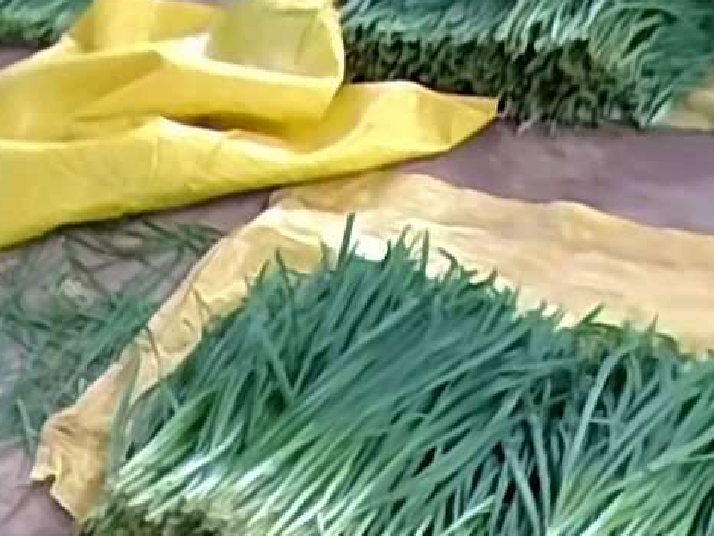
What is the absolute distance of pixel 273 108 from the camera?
4.287ft

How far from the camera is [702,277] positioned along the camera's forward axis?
3.707 feet

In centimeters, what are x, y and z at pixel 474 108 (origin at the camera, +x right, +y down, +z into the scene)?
(13.8, -18.8, 135.2)

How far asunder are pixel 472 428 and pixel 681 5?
873 mm

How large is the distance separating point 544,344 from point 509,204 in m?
0.33

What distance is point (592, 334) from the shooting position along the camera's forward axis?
1.02 metres

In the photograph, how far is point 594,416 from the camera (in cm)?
84.9

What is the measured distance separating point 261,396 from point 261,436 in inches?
1.41

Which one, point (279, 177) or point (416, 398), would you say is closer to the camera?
point (416, 398)

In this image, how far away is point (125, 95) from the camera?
4.061ft

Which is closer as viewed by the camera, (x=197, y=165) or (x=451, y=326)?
(x=451, y=326)

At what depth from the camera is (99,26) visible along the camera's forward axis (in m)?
1.52

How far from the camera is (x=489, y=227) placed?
4.027ft

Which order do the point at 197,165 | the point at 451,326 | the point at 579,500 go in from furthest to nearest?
the point at 197,165 → the point at 451,326 → the point at 579,500

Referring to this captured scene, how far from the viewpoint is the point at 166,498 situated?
82.3 centimetres

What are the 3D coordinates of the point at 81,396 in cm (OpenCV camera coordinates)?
(-26.3, 12.2, 103.9)

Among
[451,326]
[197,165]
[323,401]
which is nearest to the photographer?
[323,401]

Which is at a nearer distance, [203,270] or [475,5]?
[203,270]

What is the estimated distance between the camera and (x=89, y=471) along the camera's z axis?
0.96 metres

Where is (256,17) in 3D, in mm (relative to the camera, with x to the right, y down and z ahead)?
(-126, -311, 1398)

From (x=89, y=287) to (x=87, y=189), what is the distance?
0.373 feet

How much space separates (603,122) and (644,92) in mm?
77

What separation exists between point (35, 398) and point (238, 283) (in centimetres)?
23.1
